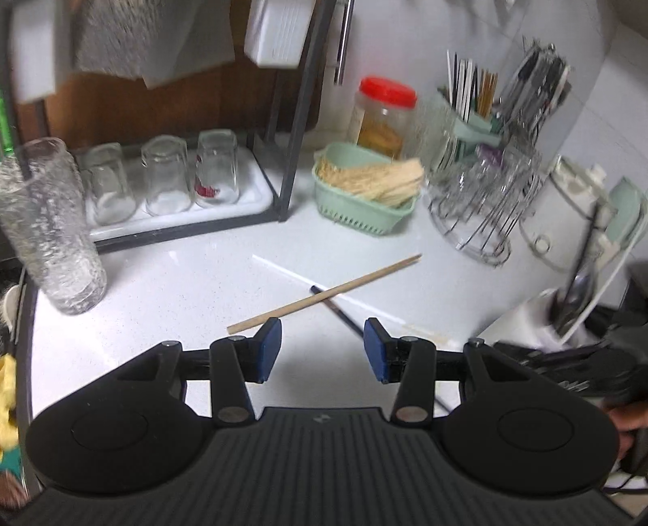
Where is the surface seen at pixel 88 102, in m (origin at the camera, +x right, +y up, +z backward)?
(-0.260, 0.169, -0.228)

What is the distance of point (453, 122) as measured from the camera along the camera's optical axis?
45.7 centimetres

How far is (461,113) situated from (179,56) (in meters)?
0.444

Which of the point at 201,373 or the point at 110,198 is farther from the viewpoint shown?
the point at 110,198

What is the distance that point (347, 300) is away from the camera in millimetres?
322

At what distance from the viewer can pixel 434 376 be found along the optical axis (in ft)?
0.252

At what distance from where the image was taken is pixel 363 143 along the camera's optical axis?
1.445 feet

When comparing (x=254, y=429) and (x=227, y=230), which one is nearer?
(x=254, y=429)

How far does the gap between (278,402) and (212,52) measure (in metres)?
0.308

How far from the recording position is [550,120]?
0.708 m

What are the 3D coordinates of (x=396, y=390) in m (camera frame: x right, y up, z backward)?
(0.069, -0.128, -0.261)

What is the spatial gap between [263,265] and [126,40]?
265 mm

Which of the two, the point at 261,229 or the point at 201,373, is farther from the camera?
the point at 261,229

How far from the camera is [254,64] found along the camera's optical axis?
29.7cm

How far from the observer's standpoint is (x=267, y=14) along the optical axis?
7.63 inches

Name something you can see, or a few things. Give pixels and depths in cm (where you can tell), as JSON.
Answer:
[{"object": "pale wooden chopstick", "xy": [324, 295], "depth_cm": 31.0}, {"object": "worktop", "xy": [162, 291], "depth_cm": 27.2}, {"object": "tall glass", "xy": [49, 227]}]

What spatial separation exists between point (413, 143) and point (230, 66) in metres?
0.320

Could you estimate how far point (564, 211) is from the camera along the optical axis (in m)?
0.421
